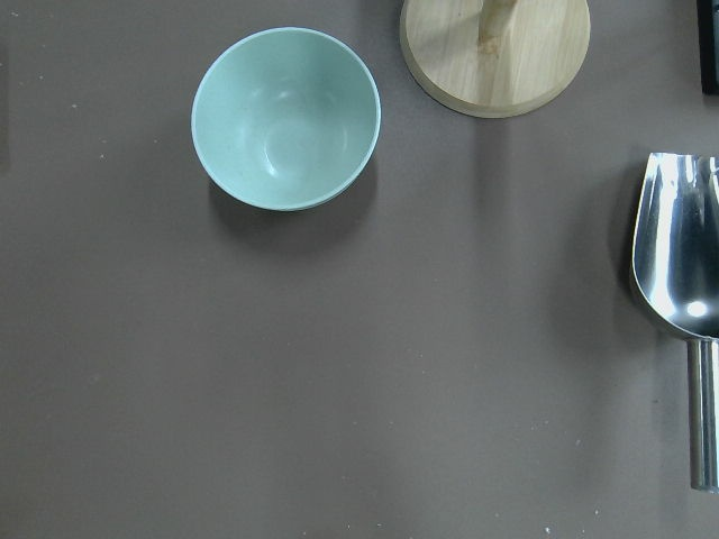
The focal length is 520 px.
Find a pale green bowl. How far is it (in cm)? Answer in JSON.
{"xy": [285, 109], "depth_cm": 41.2}
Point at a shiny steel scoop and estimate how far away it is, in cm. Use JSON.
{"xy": [675, 252], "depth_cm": 36.7}
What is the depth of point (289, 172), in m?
0.410
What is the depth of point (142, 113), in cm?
43.3
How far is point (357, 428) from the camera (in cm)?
38.9
